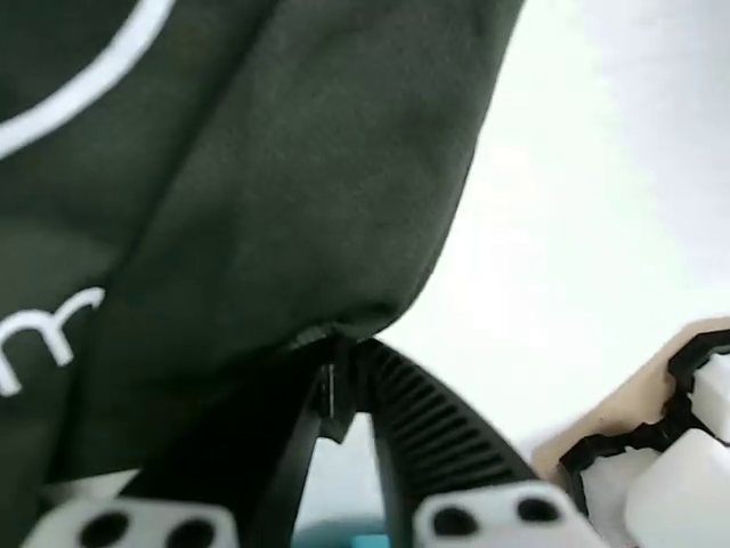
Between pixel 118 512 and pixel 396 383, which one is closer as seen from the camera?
pixel 118 512

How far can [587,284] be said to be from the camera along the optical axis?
134mm

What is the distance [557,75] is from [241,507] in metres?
0.090

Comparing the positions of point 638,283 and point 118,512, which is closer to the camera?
point 118,512

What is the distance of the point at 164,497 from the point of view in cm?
7.8

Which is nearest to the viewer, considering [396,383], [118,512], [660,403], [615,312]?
[118,512]

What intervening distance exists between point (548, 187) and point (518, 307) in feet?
0.110

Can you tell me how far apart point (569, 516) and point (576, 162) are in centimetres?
6.8

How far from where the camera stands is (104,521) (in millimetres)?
72

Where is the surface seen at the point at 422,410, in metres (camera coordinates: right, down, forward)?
(0.013, 0.028, 0.100)

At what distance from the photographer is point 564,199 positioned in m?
0.113

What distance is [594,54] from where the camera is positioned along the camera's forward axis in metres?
0.094

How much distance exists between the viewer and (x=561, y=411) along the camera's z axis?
0.170m

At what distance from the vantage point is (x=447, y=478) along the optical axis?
0.084 meters

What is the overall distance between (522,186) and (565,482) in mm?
147

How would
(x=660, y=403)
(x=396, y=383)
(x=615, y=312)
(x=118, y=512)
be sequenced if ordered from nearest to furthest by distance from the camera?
(x=118, y=512) < (x=396, y=383) < (x=615, y=312) < (x=660, y=403)

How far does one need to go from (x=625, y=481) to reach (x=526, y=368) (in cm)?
7.3

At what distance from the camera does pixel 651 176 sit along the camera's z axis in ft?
0.388

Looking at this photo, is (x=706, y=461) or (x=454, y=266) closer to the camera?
(x=454, y=266)

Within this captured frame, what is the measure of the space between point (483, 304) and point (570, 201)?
1.20 inches

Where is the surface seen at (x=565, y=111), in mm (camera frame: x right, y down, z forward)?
(40, -30, 99)

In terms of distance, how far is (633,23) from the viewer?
0.093 meters

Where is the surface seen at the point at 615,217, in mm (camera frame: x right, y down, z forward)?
(62, -12, 122)
